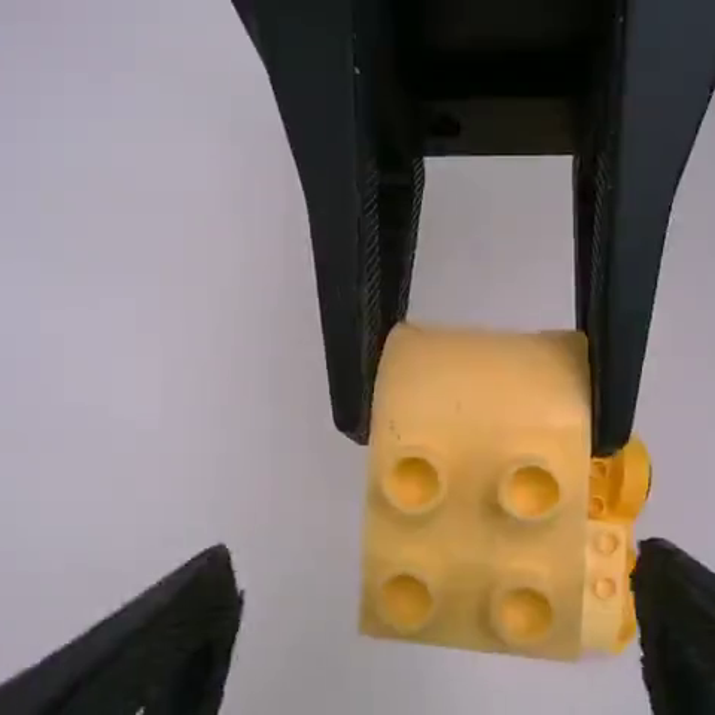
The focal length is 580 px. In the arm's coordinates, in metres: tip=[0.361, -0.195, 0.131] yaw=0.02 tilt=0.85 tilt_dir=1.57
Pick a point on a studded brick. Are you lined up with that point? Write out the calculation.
Studded brick: pixel (471, 542)
Going straight down, the gripper lands at: (437, 574)
Gap right in the picture ≈ 0.005 m
Gap up in the picture ≈ 0.004 m
Picture right, in the arm's axes = (cos(yaw), sin(yaw)) = (cos(0.02), sin(0.02)) = (1.000, 0.020)
Picture up, in the arm's axes = (-sin(yaw), cos(yaw)) = (-0.020, 1.000)
Move = gap right × picture right + gap up × picture up = 0.005 × (1.000, 0.020) + 0.004 × (-0.020, 1.000) = (0.005, 0.004) m
Target = tip + move = (0.361, -0.195) + (0.005, 0.004) = (0.366, -0.191) m
Distance to move = √(0.005² + 0.004²) = 0.006 m
Lined up (within 0.02 m)? 0.006 < 0.02, so yes
